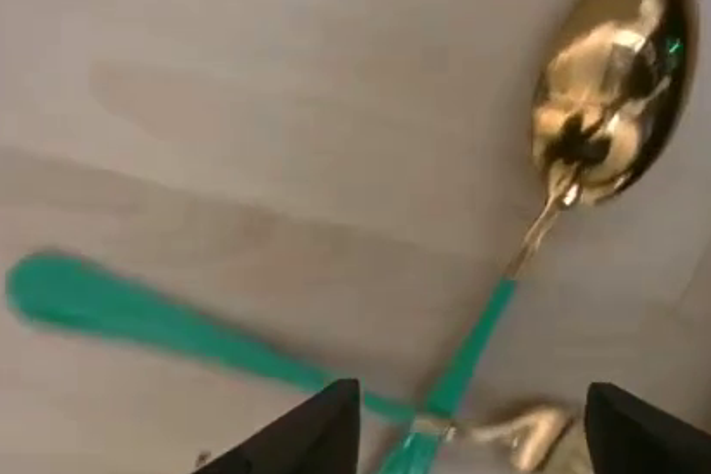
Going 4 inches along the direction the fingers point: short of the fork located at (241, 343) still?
no
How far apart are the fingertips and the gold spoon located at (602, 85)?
approximately 2.9 inches
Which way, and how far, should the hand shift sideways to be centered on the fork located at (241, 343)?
2.4 inches to the left
